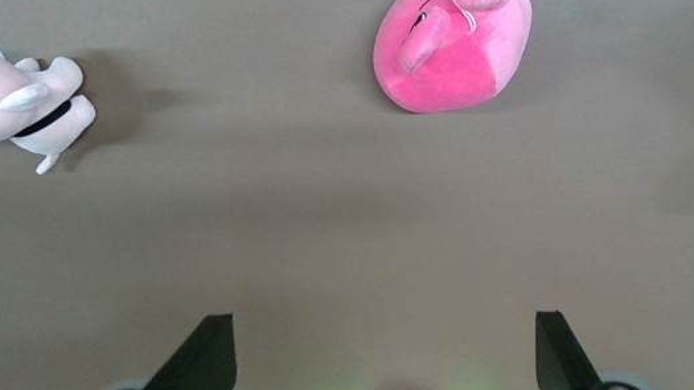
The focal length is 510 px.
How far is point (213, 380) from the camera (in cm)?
13.4
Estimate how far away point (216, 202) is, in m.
0.679
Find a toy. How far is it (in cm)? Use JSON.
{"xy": [452, 36], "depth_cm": 48.0}
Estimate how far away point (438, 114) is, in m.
0.657
